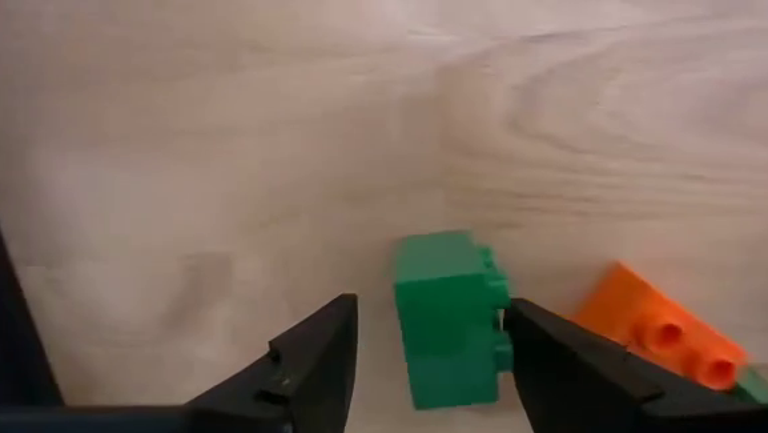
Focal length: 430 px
Sweeping your eyes across the image from left to right, which do you reach first, the small orange block seen at 627,313 or the green block seen at 453,295?

The green block.

The small orange block seen at 627,313 would vanish from the frame earliest under a pan in which direction, right or left?

Left.

